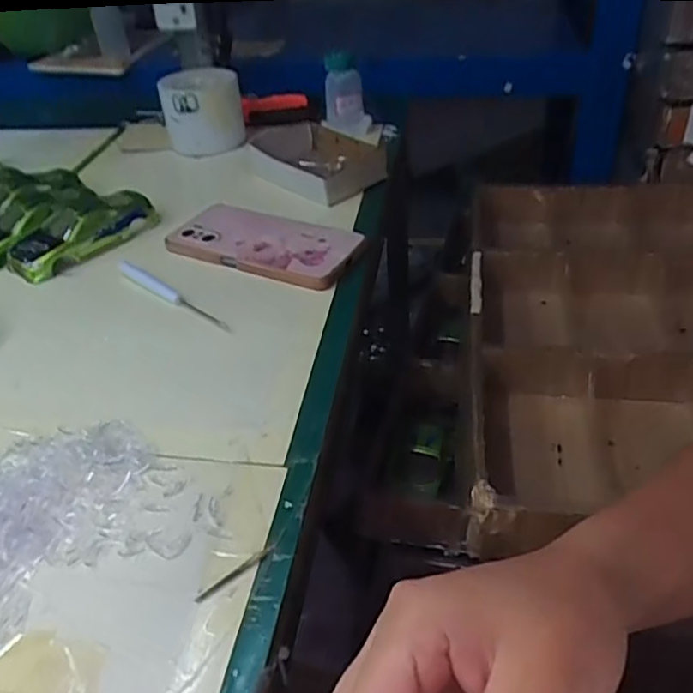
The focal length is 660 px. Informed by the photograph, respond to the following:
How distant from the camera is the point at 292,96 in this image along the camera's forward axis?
2.386 feet

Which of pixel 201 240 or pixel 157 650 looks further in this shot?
pixel 201 240

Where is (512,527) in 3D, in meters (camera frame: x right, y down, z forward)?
(0.098, 0.108, 0.391)

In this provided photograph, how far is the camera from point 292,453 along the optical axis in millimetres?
371

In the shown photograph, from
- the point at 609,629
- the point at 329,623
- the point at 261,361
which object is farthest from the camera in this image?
the point at 329,623

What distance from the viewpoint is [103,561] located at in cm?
32.1

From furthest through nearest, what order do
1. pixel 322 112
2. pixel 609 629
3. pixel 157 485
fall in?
pixel 322 112
pixel 157 485
pixel 609 629

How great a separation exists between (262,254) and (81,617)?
0.983 ft

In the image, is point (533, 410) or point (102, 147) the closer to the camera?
point (533, 410)

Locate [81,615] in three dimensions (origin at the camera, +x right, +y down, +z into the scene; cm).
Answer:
(-12.1, 12.2, 29.9)

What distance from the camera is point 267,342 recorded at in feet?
1.48

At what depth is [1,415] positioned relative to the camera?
406 mm

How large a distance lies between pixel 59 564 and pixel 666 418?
1.374 feet

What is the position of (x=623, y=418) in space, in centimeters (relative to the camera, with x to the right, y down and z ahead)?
(20.9, 5.5, 49.7)

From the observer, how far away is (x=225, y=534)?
33.0cm

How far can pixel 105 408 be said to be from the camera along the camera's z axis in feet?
1.32

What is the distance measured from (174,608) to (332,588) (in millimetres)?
529

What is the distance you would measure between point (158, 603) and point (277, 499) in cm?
7.6

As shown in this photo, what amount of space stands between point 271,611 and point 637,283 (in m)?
0.46

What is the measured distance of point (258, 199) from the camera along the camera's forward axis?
2.113ft

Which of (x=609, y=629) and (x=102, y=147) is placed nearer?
(x=609, y=629)

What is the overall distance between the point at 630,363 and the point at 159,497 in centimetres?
34.0

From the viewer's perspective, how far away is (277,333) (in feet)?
1.51
